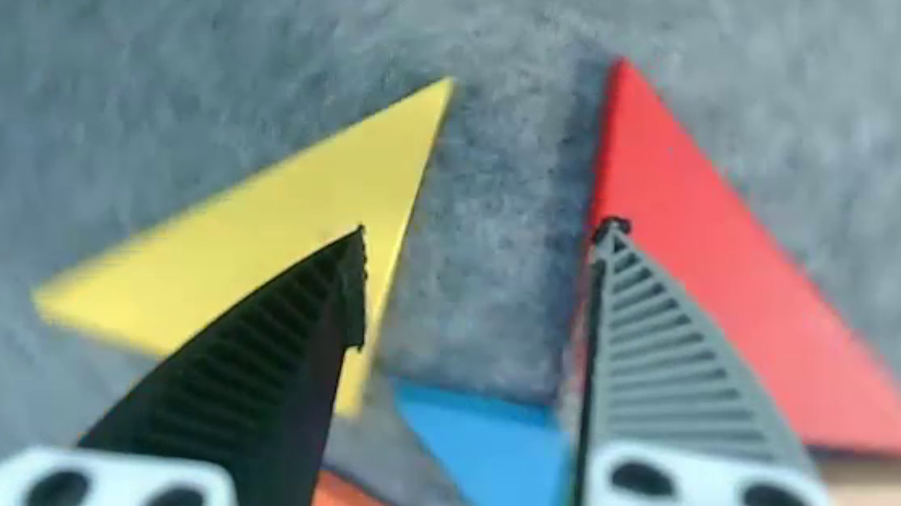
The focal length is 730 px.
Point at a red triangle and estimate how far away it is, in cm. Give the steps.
Position in the image: (696, 246)
Edge pixels: (604, 136), (869, 451)
Apparent span = sqrt((869 - 604)**2 + (451 - 136)**2) = 412 px
Actual span ~ 7.4 cm
Distance from the camera = focal length * actual span / apparent span = 730 * 7.4 / 412 = 13.1 cm
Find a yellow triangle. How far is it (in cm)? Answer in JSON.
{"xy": [261, 228], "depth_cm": 13.9}
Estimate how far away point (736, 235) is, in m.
0.13
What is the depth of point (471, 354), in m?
0.15
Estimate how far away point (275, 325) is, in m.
0.10
